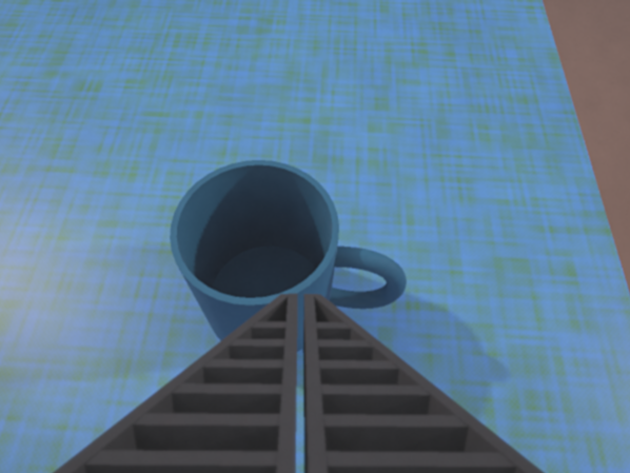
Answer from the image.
Q1. Seen from my wrist camera, is the point at 518,389 above or below my line, and how far? Tell me briefly.
A1. Shift 0.10 m down to line up.

Q2. Distance between end-effector fingertips and the point at 8,106? Tell me briefly.
A2. It measures 0.36 m.

Q3. sideways and vertical correction to aim the gripper at the point at 193,92? Tell me briefly.
A3. 0.08 m left and 0.05 m up.

Q4. How far must the fingertips go to be at the mug at 268,245? Tell me briefly.
A4. Distance is 0.18 m.

